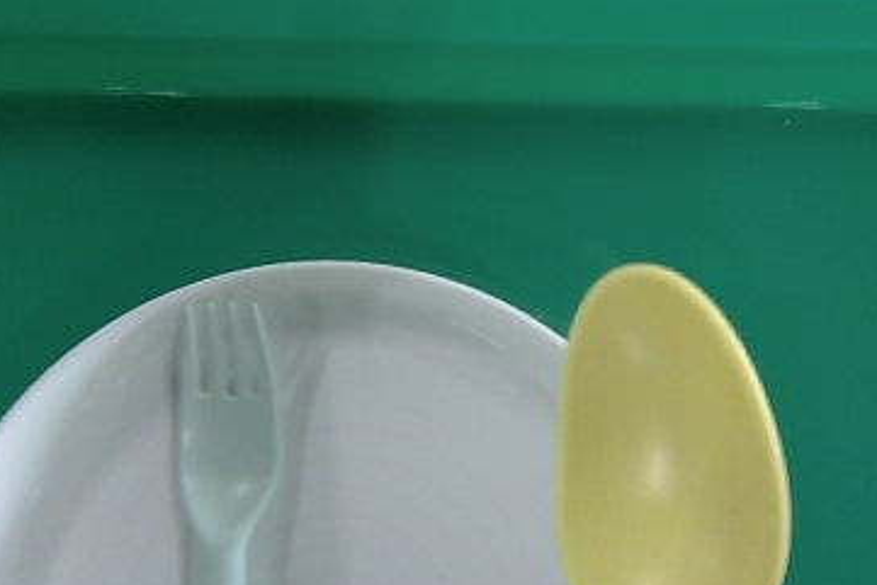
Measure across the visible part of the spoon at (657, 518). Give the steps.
True size ~ 3.2 cm
Edge pixels: (559, 518), (788, 518)
Size in pixels = 788 - 559 = 229 px
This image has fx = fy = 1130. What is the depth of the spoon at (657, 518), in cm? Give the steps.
Distance from the camera = focal length * true size / size in pixels = 1130 * 3.2 / 229 = 15.8 cm
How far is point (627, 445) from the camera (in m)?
0.159
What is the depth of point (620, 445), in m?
0.159
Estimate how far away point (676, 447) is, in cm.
15.7
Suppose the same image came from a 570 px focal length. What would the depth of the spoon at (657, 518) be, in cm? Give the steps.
Distance from the camera = focal length * true size / size in pixels = 570 * 3.2 / 229 = 8.0 cm
